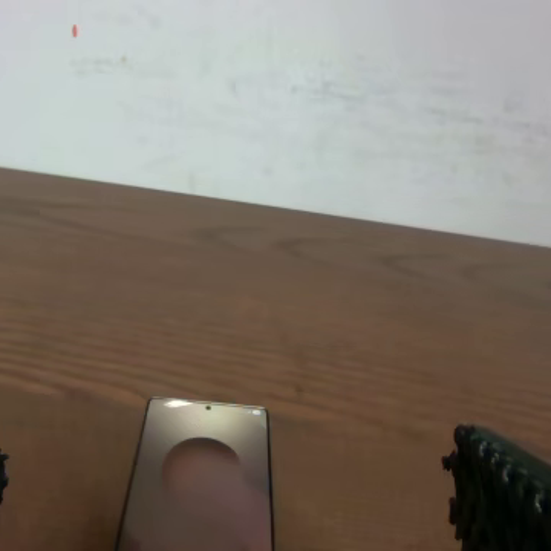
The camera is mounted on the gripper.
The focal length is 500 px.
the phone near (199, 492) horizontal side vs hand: Left
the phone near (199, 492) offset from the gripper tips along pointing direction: 12 cm
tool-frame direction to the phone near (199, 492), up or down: Down
